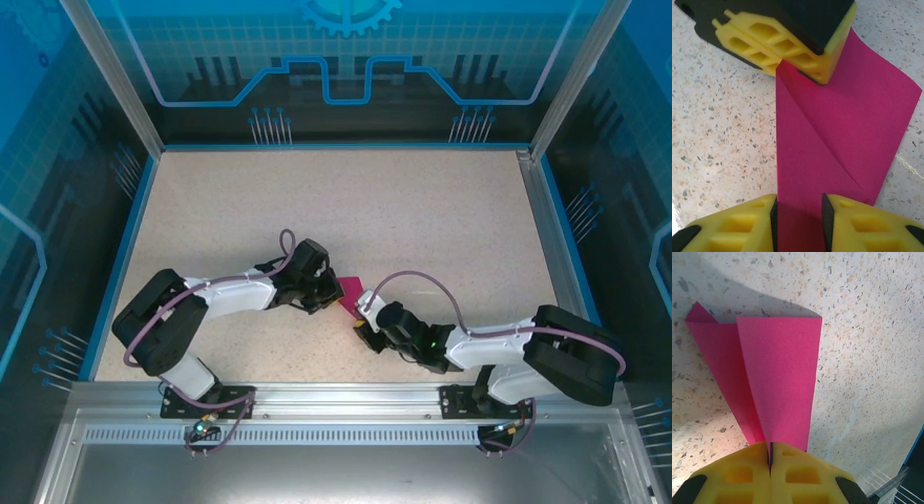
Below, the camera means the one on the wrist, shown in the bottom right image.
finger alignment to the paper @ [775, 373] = 0.00 m right, then 0.02 m up
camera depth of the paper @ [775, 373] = 0.11 m
